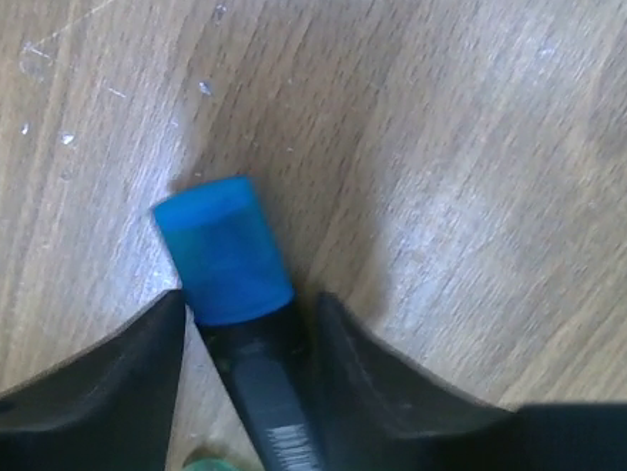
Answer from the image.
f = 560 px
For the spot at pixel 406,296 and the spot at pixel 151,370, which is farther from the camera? spot at pixel 406,296
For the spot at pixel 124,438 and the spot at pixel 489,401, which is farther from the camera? spot at pixel 489,401
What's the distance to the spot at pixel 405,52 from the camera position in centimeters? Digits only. 12.9
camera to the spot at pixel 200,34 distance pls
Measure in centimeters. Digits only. 12.8
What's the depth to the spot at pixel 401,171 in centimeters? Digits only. 13.9
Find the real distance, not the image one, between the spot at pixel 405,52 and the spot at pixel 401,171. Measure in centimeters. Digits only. 2.8
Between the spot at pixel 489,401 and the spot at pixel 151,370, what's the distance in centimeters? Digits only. 10.4
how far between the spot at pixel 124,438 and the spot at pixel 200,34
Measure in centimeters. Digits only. 9.0
